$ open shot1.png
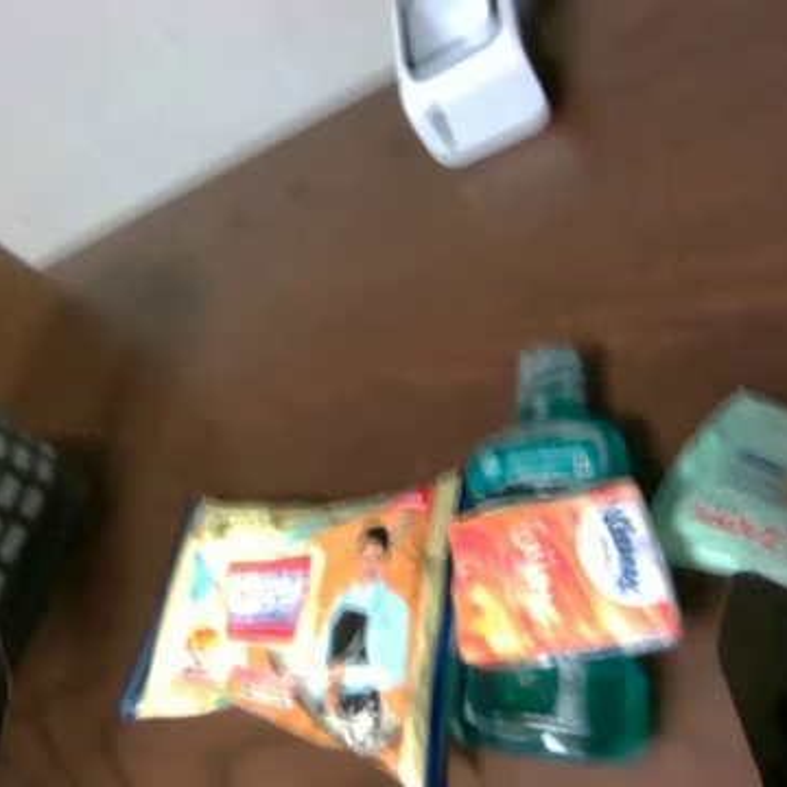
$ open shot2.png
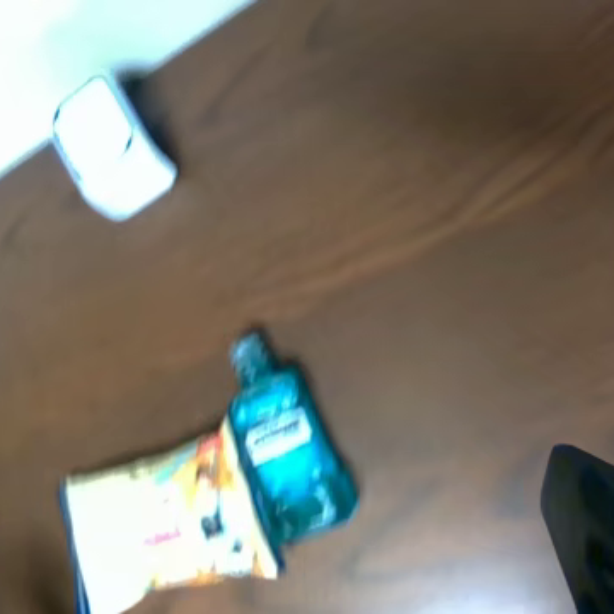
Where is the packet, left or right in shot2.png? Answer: left
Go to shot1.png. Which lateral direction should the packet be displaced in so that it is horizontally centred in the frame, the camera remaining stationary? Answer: left
